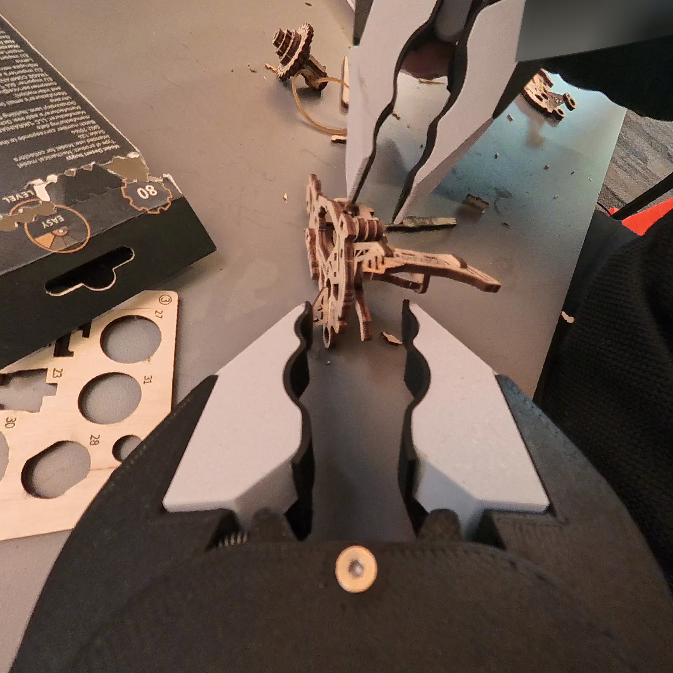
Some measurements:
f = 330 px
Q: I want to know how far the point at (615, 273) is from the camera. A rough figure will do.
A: approximately 17cm
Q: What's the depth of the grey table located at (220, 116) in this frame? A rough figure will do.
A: approximately 20cm
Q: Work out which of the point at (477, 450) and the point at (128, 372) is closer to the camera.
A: the point at (477, 450)
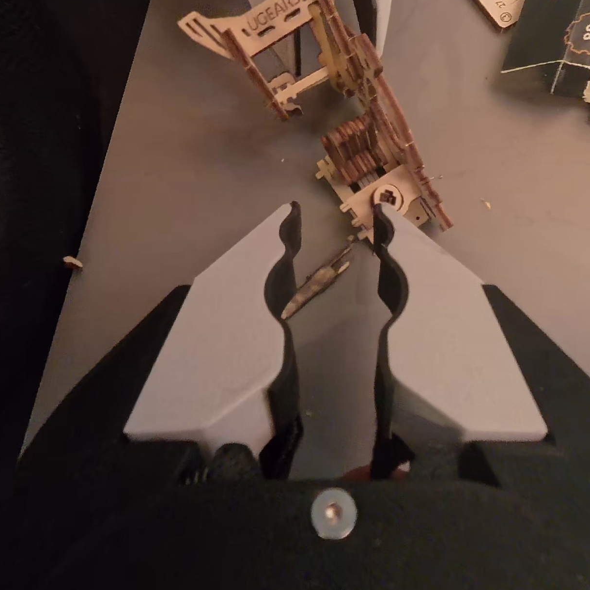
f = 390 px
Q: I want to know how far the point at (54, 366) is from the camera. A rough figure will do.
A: approximately 20cm
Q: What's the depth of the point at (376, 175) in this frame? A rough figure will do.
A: approximately 16cm
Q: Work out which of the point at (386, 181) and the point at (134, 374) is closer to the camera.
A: the point at (134, 374)
